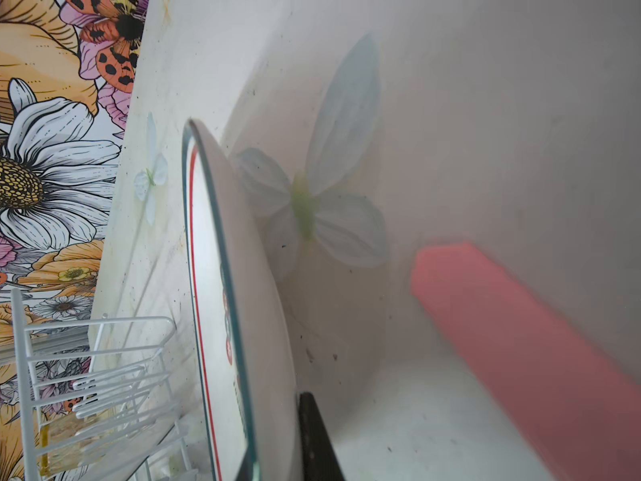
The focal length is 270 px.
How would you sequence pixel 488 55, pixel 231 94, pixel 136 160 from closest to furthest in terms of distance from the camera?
pixel 488 55, pixel 231 94, pixel 136 160

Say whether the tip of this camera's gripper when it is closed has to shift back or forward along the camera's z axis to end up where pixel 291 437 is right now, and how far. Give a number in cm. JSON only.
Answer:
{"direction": "back", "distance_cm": 2.4}

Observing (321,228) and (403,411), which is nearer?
(403,411)

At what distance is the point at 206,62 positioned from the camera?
0.642 ft

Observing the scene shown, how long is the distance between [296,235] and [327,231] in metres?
0.02

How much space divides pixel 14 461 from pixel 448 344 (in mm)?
1056

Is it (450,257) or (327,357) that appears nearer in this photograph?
(450,257)

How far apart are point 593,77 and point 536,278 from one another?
4.8cm

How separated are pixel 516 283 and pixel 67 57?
17.44 inches

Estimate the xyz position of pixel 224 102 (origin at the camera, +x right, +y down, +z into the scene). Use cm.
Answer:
(-6.7, -8.8, 18.2)

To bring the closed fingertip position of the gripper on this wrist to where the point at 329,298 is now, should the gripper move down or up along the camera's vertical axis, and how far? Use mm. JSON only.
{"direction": "up", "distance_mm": 29}

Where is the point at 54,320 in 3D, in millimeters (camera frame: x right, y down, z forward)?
(-748, 209, 659)

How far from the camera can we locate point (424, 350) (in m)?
0.10

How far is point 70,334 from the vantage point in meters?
0.74

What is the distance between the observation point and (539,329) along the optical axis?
76 mm

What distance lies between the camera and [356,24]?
0.12m

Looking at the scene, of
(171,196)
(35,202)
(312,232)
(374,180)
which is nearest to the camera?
(374,180)

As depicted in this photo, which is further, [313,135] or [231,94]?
[231,94]

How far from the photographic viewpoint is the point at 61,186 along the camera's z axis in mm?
385

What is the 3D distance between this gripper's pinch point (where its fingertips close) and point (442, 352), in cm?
5.8

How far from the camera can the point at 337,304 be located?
12.7 cm

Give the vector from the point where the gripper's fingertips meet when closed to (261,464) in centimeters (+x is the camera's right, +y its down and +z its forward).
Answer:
(-0.1, -0.8, -3.3)

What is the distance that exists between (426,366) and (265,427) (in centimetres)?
6.6

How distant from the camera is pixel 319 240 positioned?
0.13 meters

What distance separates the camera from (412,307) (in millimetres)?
105

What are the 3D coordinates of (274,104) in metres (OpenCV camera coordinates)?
(-0.027, -0.070, 0.150)

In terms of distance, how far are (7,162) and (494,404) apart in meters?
0.55
